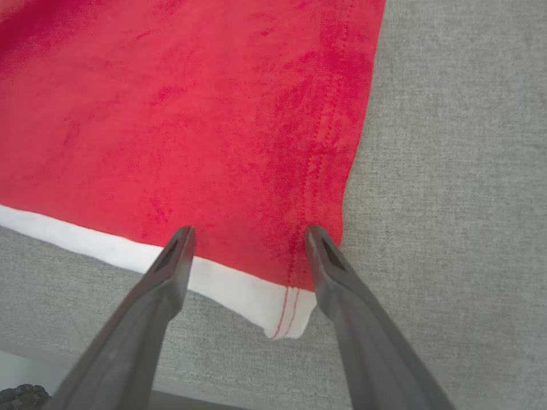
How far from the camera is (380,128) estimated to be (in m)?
0.115

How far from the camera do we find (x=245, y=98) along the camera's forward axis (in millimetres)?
118

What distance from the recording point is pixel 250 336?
117 mm

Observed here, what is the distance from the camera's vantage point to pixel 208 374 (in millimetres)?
119

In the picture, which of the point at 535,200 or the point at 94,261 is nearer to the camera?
the point at 535,200

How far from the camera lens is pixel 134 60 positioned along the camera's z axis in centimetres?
13.0

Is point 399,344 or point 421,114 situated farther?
point 421,114

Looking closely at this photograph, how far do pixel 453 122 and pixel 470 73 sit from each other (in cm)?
2.3

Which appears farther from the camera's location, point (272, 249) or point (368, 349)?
point (272, 249)

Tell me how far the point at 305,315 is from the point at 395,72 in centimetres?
10.7

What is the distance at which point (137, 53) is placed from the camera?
130mm

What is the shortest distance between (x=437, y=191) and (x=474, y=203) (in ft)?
0.045

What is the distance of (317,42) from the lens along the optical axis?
0.121m

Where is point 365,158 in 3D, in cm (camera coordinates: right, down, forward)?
(3.7, -1.9, 11.3)

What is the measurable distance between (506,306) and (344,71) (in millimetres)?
108

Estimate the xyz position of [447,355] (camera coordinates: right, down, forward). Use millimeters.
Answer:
(63, 54, 101)

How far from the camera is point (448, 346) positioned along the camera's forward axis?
0.101m

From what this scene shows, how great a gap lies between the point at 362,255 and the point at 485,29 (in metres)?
0.111

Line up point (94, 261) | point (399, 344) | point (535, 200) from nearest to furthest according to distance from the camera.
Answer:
point (399, 344) → point (535, 200) → point (94, 261)

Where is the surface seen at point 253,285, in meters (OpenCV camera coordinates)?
(-0.008, 0.032, 0.111)

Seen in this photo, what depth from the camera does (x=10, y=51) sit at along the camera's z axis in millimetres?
139

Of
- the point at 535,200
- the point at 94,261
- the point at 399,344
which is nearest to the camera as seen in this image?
the point at 399,344

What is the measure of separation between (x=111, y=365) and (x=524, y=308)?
130 millimetres
